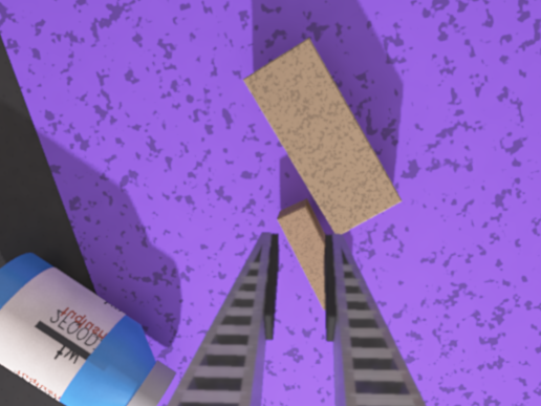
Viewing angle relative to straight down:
17 deg
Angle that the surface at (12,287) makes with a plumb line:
35 deg
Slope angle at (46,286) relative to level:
77 deg
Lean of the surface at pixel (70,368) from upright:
71 deg
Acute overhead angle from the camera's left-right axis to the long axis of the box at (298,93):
58 deg
